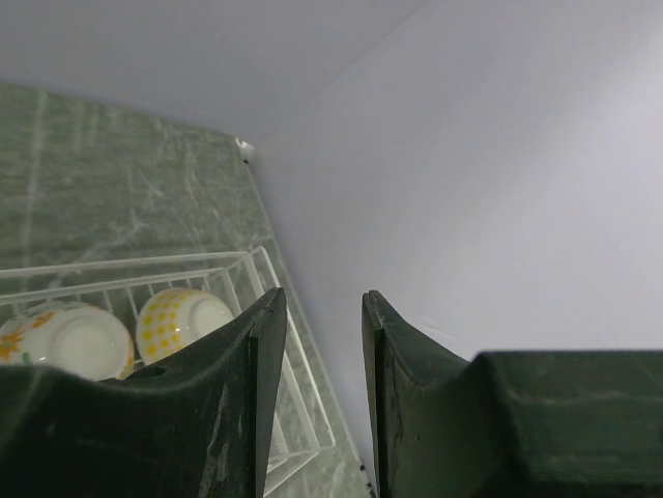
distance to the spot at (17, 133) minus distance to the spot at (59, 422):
44 cm
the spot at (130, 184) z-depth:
56 cm
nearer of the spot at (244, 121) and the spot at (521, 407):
the spot at (521, 407)
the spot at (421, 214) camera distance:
64 cm
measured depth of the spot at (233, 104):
70 cm
